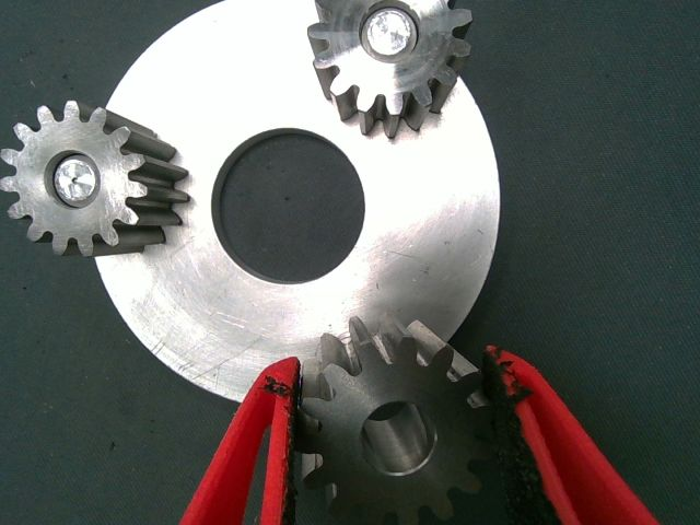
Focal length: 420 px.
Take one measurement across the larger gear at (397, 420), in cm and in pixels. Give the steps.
Actual span ≈ 3.8 cm
Opposite edges: (300, 415), (486, 425)
Span in pixels = √((486 - 300)² + (425 - 415)²) = 186 px
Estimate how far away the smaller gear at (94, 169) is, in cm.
11.2
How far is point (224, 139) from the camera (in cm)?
13.6
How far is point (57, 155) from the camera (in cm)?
11.2
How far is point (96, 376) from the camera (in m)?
0.147
